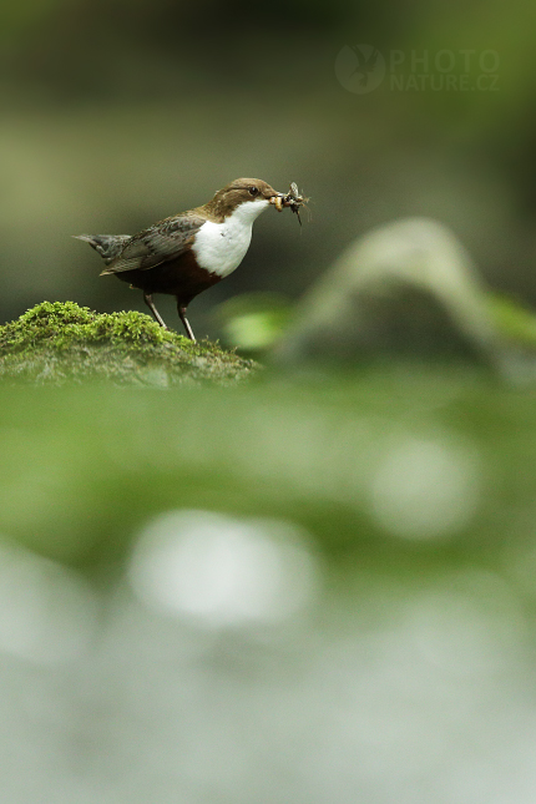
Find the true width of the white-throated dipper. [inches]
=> Around 2.6 inches, I'd say.
